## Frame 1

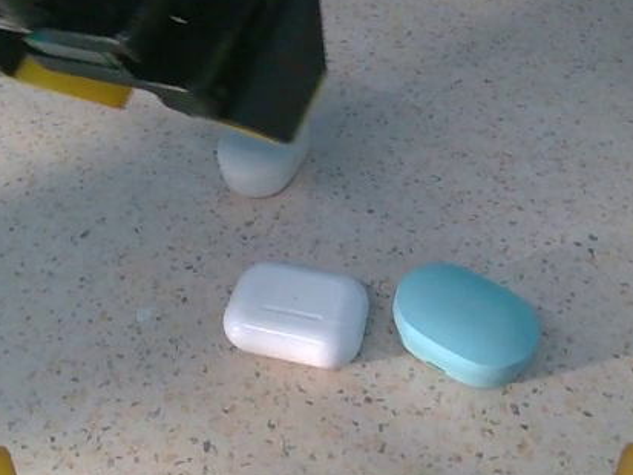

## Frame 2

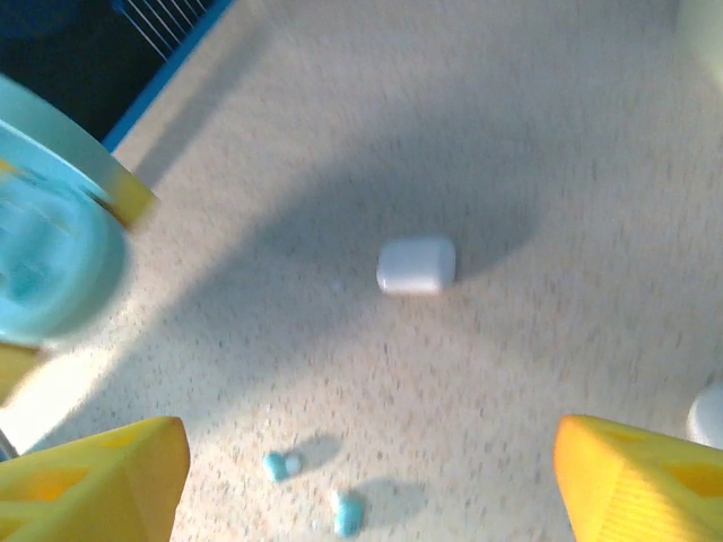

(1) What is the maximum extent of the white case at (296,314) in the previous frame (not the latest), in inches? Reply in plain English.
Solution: It's about 2.3 in long.
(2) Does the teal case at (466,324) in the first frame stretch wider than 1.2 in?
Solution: Yes.
